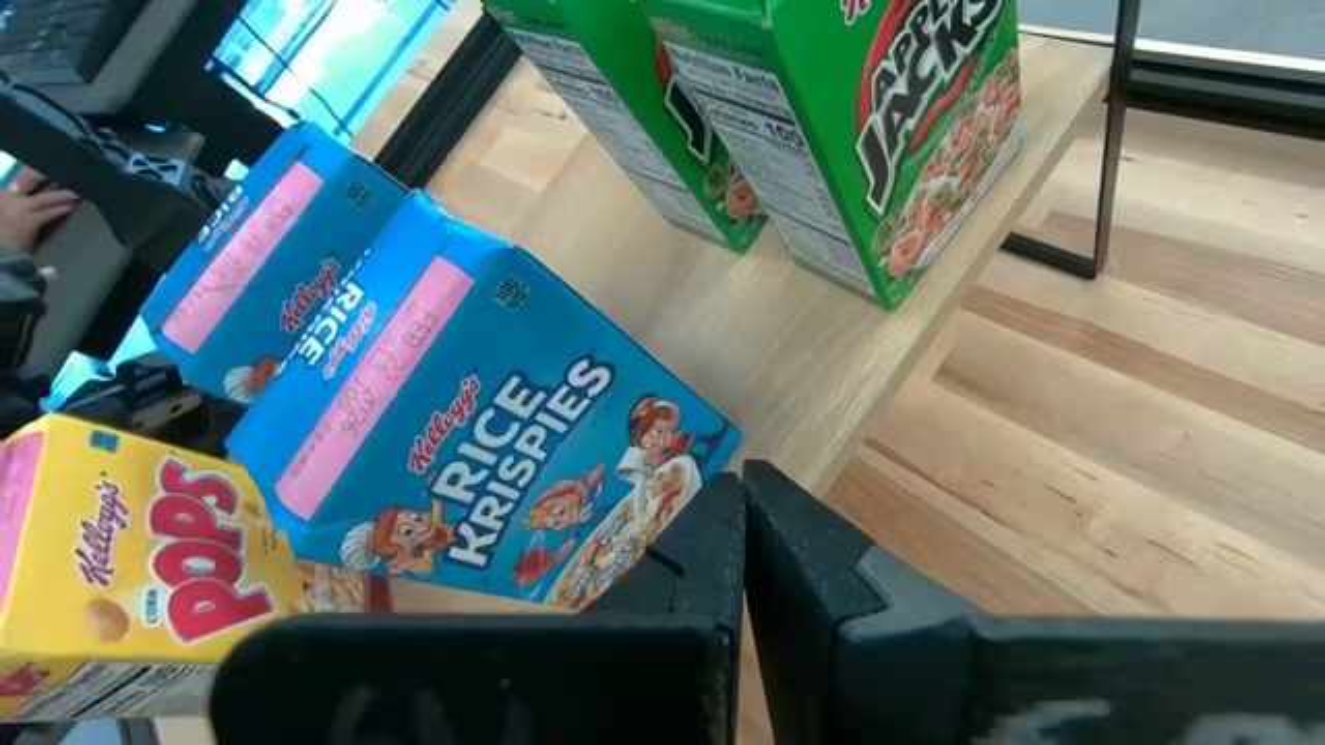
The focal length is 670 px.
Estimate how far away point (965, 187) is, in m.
0.205
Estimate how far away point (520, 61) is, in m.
0.668
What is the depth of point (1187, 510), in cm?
28.0
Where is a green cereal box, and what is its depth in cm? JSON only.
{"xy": [858, 92], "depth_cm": 14.8}
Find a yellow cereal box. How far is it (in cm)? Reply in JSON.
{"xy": [150, 570], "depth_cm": 19.4}
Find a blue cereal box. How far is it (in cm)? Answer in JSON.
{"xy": [477, 445], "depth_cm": 14.3}
